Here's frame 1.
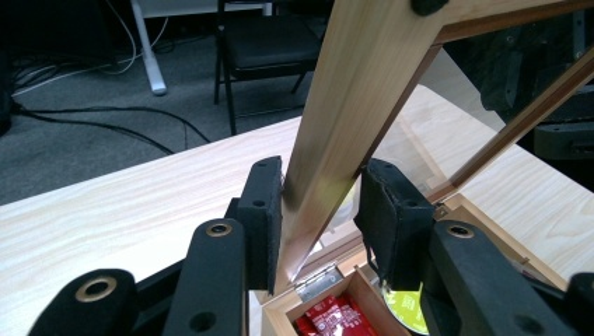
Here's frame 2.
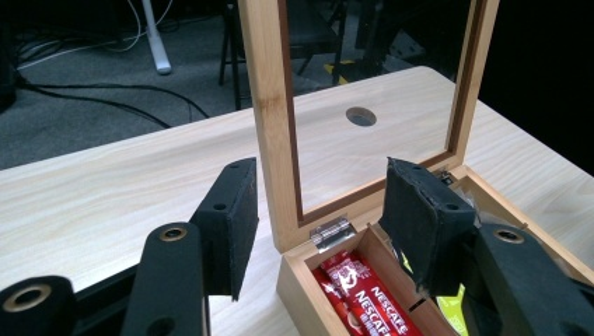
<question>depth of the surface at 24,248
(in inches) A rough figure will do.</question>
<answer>11 inches</answer>
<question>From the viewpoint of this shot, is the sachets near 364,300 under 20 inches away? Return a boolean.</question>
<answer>true</answer>
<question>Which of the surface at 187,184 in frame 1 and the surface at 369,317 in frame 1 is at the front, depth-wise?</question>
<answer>the surface at 369,317 in frame 1</answer>
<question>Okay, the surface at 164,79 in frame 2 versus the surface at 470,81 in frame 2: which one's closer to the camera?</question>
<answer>the surface at 470,81 in frame 2</answer>
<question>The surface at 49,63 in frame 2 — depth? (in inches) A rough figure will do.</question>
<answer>60 inches</answer>
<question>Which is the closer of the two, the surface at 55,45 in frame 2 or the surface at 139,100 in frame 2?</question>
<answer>the surface at 139,100 in frame 2</answer>
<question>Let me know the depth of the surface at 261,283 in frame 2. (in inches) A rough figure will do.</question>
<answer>12 inches</answer>
